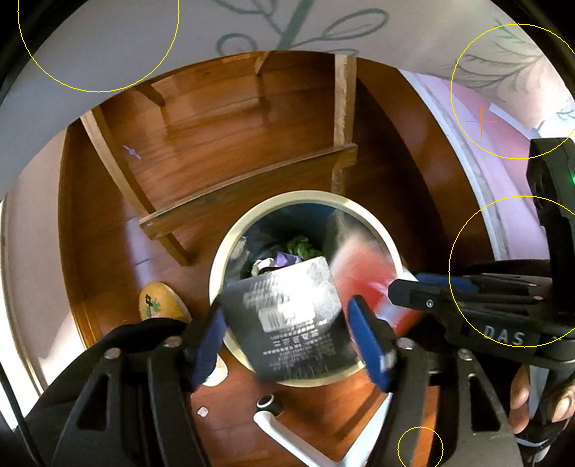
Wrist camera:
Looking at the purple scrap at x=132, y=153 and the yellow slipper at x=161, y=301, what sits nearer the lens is the yellow slipper.
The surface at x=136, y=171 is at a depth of 0.487 m.
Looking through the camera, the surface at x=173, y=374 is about 0.054 m away.
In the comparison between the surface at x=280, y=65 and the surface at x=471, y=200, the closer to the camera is the surface at x=471, y=200.
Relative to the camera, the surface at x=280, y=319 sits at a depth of 0.106 m.
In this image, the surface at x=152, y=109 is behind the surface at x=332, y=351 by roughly 0.407 m.
